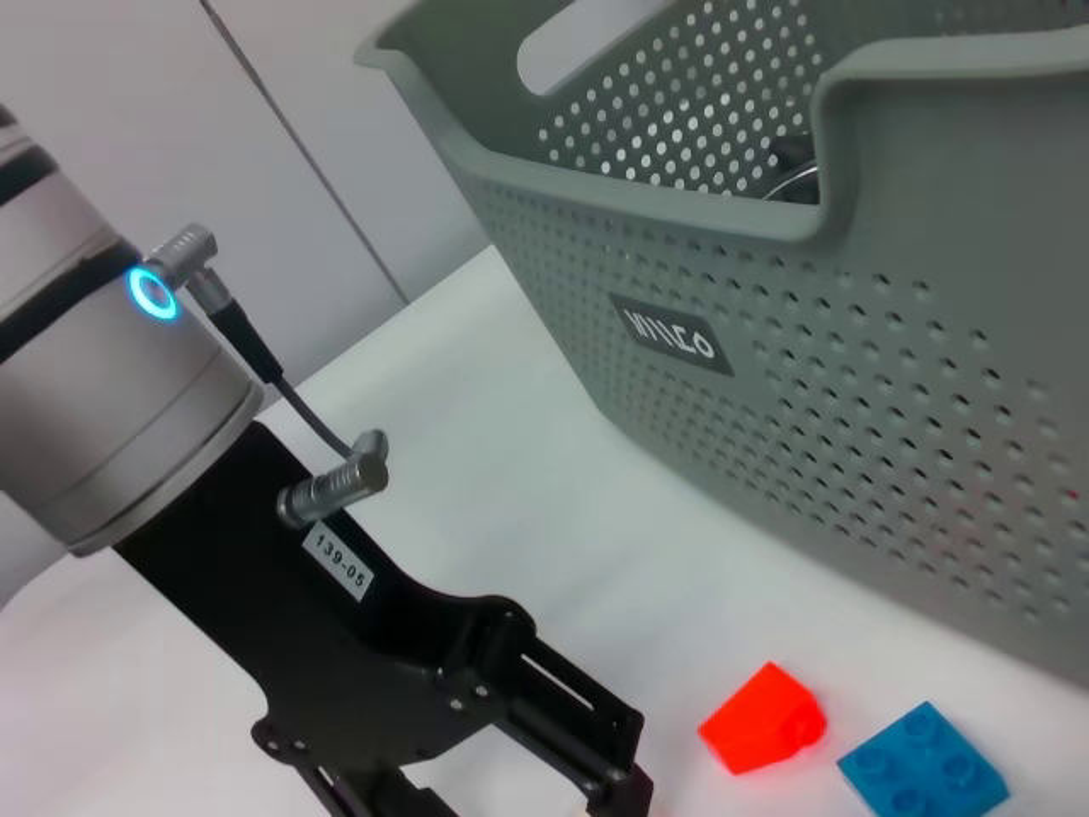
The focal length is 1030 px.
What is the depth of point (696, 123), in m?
0.480
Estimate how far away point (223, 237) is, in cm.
65.7
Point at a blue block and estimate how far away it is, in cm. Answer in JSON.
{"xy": [917, 775], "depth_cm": 27.0}
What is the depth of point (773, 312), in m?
0.248
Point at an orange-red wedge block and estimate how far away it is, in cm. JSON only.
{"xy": [763, 717], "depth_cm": 29.7}
